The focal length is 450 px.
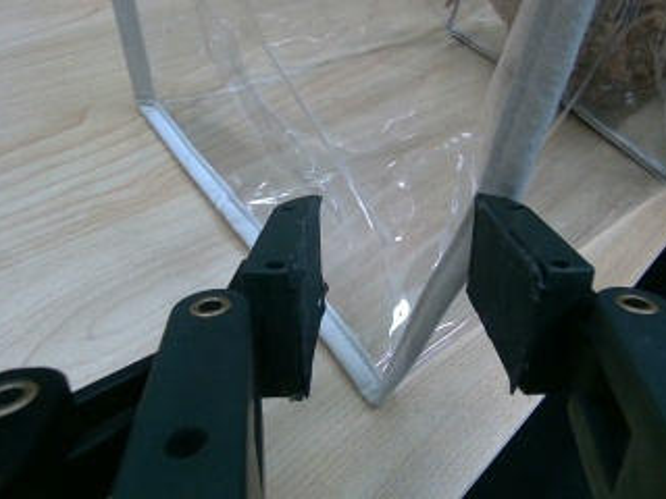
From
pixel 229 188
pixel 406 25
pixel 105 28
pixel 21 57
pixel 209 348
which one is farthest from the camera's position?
pixel 406 25

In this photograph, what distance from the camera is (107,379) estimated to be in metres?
0.072

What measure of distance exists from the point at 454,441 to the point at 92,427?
0.131 m

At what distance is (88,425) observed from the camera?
0.068 m

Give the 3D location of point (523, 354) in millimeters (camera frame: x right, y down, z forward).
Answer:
(35, 19, 81)

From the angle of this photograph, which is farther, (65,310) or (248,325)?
(65,310)

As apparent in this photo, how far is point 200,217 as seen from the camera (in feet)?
0.699

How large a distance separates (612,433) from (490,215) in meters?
0.048

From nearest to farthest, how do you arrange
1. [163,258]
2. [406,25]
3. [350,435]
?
[350,435]
[163,258]
[406,25]

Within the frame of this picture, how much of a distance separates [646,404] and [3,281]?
0.212 meters

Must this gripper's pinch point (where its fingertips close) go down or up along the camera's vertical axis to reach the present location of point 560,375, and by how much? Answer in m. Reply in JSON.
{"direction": "down", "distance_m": 0.028}

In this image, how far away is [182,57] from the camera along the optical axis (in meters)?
0.290

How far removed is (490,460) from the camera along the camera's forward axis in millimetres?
159

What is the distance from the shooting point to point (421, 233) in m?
0.221

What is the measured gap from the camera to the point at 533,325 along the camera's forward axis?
7.7 cm

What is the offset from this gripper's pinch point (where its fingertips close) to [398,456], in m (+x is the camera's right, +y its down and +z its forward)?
(0.009, 0.077, 0.050)

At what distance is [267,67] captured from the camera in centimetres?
29.3

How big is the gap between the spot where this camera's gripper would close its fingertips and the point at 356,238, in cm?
10.8

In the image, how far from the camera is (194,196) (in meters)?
0.220

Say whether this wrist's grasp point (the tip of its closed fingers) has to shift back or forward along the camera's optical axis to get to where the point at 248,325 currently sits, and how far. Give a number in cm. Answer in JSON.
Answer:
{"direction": "back", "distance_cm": 3.4}

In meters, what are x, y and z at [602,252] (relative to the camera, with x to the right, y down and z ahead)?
(0.142, 0.002, 0.227)

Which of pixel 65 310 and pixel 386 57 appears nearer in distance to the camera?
pixel 65 310

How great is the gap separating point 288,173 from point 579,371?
0.603 feet

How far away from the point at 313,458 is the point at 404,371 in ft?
0.141

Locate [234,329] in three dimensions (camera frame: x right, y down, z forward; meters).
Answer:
(-0.015, 0.012, 0.071)

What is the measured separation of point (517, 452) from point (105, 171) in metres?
0.224

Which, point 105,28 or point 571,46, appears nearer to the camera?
point 571,46
